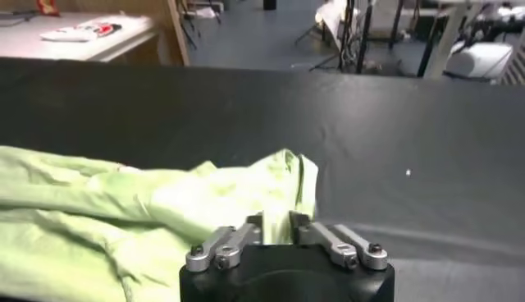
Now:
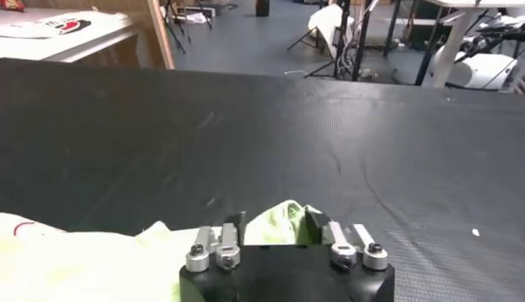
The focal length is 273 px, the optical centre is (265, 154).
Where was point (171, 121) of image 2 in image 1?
[200, 106]
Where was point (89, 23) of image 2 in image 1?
[120, 26]
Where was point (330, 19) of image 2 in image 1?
[336, 12]
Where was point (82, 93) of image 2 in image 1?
[129, 86]
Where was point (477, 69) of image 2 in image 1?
[480, 57]
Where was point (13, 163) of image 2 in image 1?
[95, 136]
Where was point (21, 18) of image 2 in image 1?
[60, 23]
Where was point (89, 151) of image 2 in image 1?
[145, 127]
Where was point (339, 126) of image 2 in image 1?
[327, 108]
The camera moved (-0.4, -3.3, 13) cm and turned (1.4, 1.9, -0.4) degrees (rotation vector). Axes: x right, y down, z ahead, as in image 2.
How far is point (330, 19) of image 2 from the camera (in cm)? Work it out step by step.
Same point in image 1: (336, 12)
Lens distortion: small
Corrected for the turn = (336, 12) rotated by (-1.4, -1.9, 0.4) degrees = (327, 22)
Disparity in x = 327 - 330 = -3 px, too small to triangulate
Depth by eye ≈ 281.6 cm
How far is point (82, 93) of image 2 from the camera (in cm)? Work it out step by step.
Same point in image 1: (129, 86)
Lens distortion: small
Corrected for the turn = (129, 86) rotated by (-1.4, -1.9, 0.4) degrees = (119, 91)
Disparity in x = 119 - 82 = 37 px
Pixels from centre = 119 - 265 = -146 px
Depth = (focal length * move right - pixels from centre * move ahead) / disparity = (273 * (-0.4) - (-146) * 13) / 37 = (-109.2 - (-1898)) / 37 = 1788.8 / 37 = 48.3 cm
